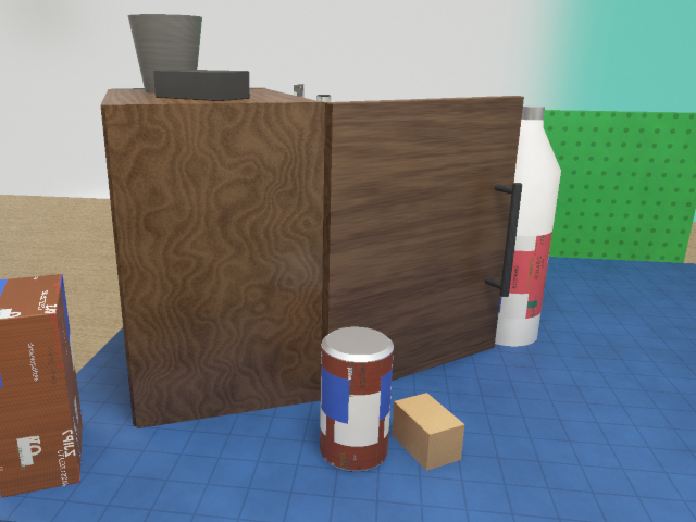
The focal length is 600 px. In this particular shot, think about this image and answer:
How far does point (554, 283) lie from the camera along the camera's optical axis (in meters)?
1.062

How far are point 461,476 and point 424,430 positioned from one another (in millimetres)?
55

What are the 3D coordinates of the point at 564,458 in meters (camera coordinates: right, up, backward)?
(0.210, -0.192, -0.598)

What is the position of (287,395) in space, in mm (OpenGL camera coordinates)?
(-67, -148, -660)

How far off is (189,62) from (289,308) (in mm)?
306

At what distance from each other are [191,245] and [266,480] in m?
0.230

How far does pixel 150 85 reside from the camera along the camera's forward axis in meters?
0.676

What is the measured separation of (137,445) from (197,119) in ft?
1.064

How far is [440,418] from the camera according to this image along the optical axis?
1.907 feet

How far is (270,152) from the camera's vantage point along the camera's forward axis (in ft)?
1.868

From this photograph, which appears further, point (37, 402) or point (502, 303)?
point (502, 303)

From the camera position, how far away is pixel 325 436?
0.563 metres

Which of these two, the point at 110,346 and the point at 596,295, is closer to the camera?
the point at 110,346

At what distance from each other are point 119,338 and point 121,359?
0.204 feet

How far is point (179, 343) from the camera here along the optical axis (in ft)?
1.963

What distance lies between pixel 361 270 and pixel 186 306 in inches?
7.36

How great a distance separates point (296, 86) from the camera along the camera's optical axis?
268.4 centimetres

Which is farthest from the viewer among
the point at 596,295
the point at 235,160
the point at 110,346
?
the point at 596,295

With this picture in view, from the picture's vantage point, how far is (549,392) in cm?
71.5

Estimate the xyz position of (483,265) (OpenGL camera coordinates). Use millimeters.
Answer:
(166, -6, -754)

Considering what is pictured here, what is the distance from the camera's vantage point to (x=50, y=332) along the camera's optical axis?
47.9 cm

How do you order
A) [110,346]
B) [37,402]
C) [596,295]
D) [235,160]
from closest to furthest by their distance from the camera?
[37,402]
[235,160]
[110,346]
[596,295]
